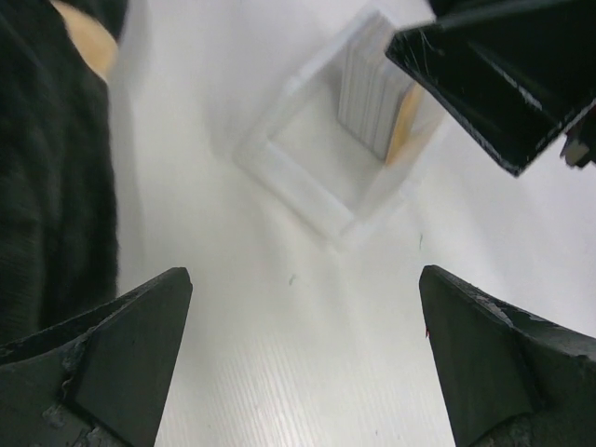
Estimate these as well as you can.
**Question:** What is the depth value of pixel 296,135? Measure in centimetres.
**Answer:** 36.7 cm from the camera.

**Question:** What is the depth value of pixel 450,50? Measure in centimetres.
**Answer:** 15.8 cm from the camera.

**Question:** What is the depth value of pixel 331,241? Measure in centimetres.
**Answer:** 34.8 cm from the camera.

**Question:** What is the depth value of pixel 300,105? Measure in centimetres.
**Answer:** 37.8 cm from the camera.

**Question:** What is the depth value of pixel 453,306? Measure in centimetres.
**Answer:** 11.3 cm from the camera.

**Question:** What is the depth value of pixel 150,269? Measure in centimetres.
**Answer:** 29.1 cm from the camera.

